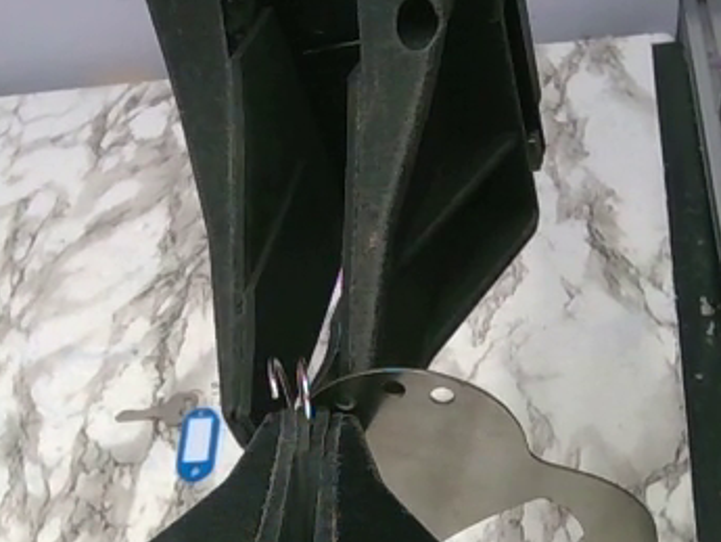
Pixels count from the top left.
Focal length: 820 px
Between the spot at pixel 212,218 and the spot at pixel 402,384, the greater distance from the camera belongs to the spot at pixel 212,218.
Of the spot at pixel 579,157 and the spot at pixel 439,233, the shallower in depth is the spot at pixel 439,233.
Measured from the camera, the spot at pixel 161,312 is 22 inches away.
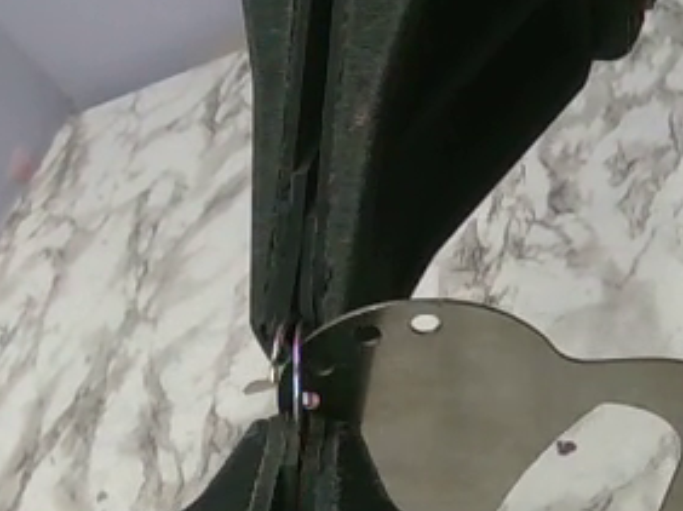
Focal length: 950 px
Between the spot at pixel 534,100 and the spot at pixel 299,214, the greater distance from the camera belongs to the spot at pixel 534,100.
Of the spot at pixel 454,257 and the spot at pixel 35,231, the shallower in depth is the spot at pixel 454,257.
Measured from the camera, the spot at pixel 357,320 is 6 inches away.
